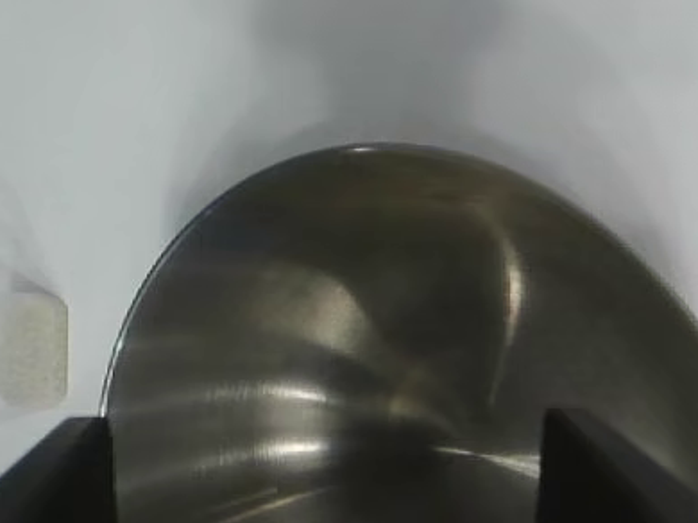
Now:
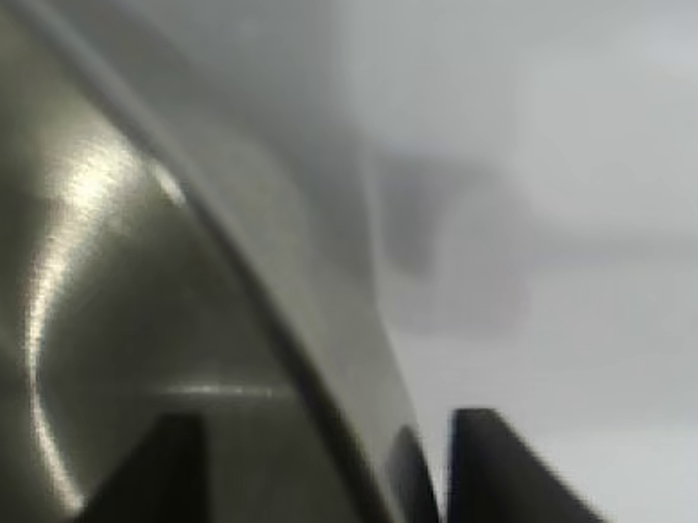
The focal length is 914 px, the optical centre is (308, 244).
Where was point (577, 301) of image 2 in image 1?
out of view
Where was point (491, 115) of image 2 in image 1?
out of view
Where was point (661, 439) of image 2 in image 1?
out of view
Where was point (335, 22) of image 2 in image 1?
[673, 271]
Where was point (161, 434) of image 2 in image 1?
on the gripper
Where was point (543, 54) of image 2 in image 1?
out of view
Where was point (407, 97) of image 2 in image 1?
out of view
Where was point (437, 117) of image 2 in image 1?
out of view
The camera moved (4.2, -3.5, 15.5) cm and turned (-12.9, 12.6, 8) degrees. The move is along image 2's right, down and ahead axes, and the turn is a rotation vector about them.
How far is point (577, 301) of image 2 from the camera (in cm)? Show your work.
In image 1: out of view, so can't triangulate
Estimated depth: about 15.5 cm
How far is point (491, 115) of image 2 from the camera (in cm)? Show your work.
In image 1: out of view, so can't triangulate
Estimated depth: about 15.3 cm
